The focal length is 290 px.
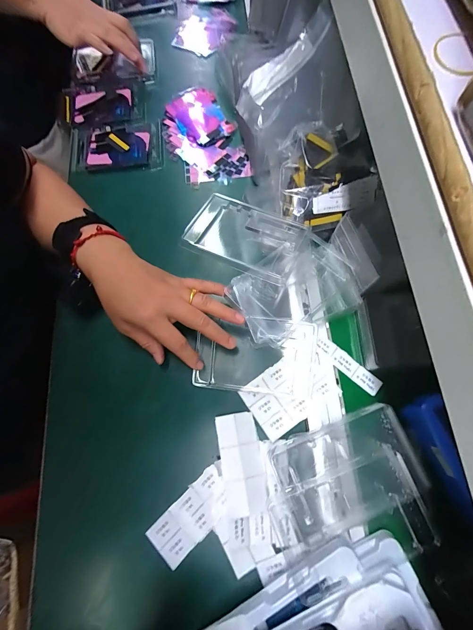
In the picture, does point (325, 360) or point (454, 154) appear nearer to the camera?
point (454, 154)

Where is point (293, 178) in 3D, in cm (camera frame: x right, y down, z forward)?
(7.0, -16.7, 34.9)

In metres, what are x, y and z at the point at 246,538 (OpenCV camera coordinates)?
(0.010, 0.223, 0.285)

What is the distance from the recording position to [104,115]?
44.3cm

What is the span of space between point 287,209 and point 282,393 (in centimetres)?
22.0

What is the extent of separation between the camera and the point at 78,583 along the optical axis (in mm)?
371

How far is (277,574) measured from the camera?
10.86 inches

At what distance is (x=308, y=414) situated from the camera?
312 millimetres

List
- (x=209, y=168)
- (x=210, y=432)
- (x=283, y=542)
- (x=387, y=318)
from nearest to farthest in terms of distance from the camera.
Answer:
1. (x=283, y=542)
2. (x=387, y=318)
3. (x=209, y=168)
4. (x=210, y=432)

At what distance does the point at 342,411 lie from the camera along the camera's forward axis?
32.0 centimetres

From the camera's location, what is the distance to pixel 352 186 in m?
0.33

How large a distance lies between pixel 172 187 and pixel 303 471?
0.40 m

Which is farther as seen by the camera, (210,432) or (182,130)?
(210,432)

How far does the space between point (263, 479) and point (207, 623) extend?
13.1cm

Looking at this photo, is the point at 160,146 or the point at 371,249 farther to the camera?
the point at 160,146

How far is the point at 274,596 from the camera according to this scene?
0.847 feet

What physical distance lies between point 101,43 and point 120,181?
18.6cm

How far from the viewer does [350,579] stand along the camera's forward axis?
252 mm

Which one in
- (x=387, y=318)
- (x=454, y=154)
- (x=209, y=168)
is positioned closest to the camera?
(x=454, y=154)

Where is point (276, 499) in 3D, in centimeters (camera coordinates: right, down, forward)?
(4.1, 18.9, 29.2)

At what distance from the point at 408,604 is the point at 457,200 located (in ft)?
1.03

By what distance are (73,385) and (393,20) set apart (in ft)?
1.78

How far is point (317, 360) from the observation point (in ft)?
1.10
